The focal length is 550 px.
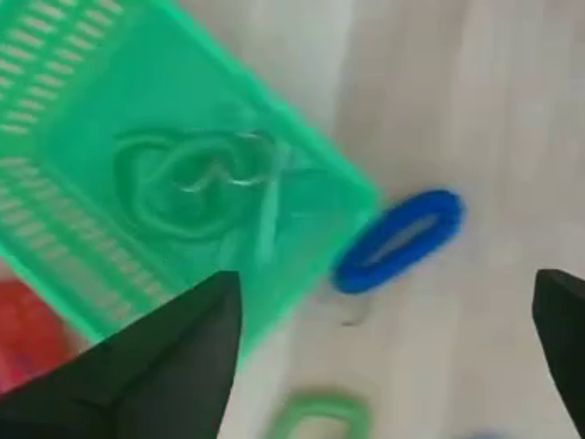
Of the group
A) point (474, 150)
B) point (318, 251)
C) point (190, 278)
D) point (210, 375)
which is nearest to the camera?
point (210, 375)

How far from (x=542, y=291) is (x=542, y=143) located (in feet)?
0.475

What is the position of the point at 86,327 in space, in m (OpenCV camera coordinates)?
(-0.076, 0.040, 0.210)

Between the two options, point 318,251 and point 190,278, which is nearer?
point 318,251

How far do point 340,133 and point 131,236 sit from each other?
0.108 metres

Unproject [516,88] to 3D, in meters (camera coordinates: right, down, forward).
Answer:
(0.096, -0.056, 0.223)

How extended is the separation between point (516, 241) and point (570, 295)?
152 millimetres

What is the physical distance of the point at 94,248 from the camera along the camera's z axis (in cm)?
24.5

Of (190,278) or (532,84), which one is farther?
(190,278)

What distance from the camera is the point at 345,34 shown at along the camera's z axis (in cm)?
23.3

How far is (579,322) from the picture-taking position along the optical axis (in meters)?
0.086

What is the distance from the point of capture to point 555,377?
0.096 metres

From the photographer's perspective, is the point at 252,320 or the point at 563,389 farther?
the point at 252,320

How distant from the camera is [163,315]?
0.284 feet

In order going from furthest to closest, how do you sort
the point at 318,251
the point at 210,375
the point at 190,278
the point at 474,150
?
the point at 190,278
the point at 474,150
the point at 318,251
the point at 210,375

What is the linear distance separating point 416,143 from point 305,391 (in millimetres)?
125

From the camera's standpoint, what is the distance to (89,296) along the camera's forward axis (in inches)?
8.68

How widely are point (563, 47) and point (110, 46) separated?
19.9 cm

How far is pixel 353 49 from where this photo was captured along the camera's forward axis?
9.17 inches

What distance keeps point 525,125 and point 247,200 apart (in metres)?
0.126

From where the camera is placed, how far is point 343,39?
0.233m

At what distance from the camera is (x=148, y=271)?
256 mm

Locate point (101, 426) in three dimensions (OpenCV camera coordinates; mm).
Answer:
(-20, 22, 59)
